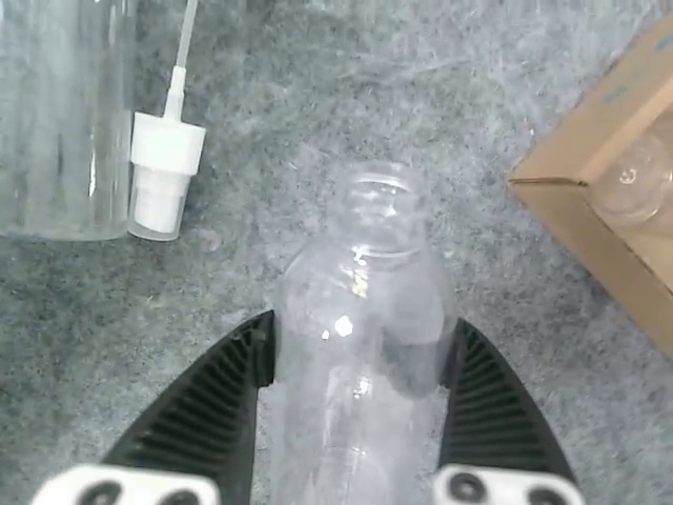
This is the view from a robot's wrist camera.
what depth is the point at (621, 279) at
I need it in metres. Answer in JSON. Answer: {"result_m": 0.170}
If I'm looking through this camera, how far away is the point at (597, 359), in metres? Answer in JSON. Answer: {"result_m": 0.202}
Distance of the point at (166, 296) from camera < 0.4m? Answer in JSON. Answer: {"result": true}
Checking: how far is the point at (96, 350) from my camera right now, in metres? Answer in JSON. Answer: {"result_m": 0.186}
What's the distance from my viewpoint to the point at (365, 178), in metres? Answer in JSON. Answer: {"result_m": 0.180}
Tell me the distance from the camera to the point at (558, 105). I need it in metres. Answer in JSON. Answer: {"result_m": 0.186}
The point at (621, 279) from the point at (166, 296), distance, in metres? Answer in JSON. Answer: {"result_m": 0.169}
